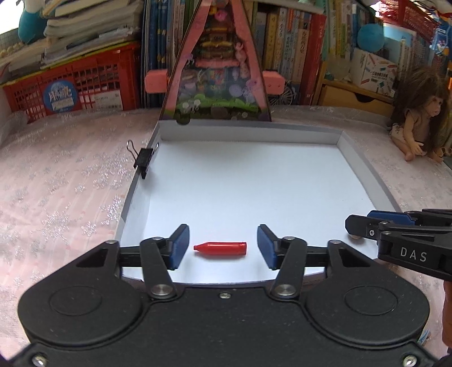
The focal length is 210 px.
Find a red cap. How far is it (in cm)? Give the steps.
Position in the image: (220, 248)
Edges: (193, 248), (246, 248)
Span in the image = 246 − 193 = 53 px
Actual span ≈ 4.6 cm
Distance from the camera = focal length × actual span / span in the image = 210 × 4.6 / 53 = 18.2 cm
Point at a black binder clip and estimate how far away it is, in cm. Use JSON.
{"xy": [144, 159], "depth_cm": 22.0}
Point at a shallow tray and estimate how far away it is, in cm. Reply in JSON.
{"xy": [367, 166], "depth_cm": 25.4}
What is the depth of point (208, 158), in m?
0.280
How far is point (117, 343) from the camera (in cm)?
3.5
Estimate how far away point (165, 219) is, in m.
0.202
